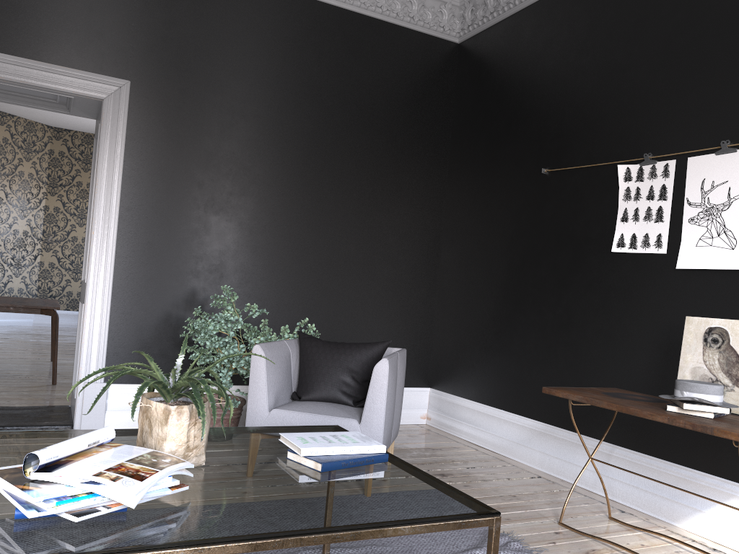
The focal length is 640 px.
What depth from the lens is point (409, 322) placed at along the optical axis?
5.78 m

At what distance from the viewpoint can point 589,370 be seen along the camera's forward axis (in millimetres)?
4210

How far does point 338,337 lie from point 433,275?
1089 mm

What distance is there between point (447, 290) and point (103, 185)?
2965 millimetres

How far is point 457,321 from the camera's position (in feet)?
18.3

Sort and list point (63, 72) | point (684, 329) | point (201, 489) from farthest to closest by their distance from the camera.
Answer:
1. point (63, 72)
2. point (684, 329)
3. point (201, 489)

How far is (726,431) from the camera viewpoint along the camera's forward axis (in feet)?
8.24

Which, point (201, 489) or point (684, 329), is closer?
point (201, 489)

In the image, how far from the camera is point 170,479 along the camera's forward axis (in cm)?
159

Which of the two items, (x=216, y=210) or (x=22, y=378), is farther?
(x=22, y=378)

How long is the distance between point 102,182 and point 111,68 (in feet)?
2.70

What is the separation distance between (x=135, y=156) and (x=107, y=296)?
40.8 inches

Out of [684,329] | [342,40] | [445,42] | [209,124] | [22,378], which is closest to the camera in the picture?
[684,329]

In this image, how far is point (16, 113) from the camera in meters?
11.7

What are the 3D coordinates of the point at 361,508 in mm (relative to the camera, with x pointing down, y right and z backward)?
(572, -20, -1669)

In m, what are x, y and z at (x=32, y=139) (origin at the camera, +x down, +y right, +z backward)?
(-2.86, -6.41, -12.16)

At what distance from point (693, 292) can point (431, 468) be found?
6.46ft

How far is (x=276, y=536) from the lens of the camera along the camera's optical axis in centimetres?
145

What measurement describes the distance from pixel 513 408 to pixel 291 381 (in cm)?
186

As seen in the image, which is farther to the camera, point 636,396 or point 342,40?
point 342,40

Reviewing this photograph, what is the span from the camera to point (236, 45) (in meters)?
5.00

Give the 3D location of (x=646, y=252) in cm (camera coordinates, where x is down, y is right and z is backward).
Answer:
(-23, 168, -388)

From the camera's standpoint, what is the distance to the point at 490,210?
17.4 ft
